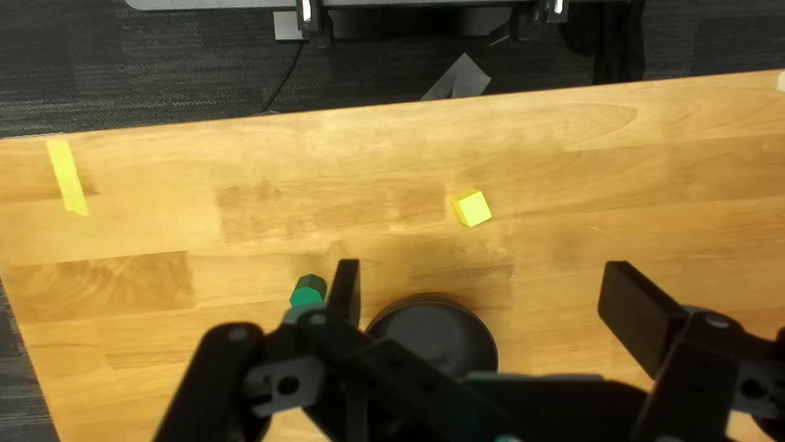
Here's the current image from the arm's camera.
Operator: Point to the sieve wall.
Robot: Not in this picture
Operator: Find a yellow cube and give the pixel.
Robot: (x=473, y=209)
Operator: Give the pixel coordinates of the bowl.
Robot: (x=442, y=334)
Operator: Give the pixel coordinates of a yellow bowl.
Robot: No yellow bowl in this image
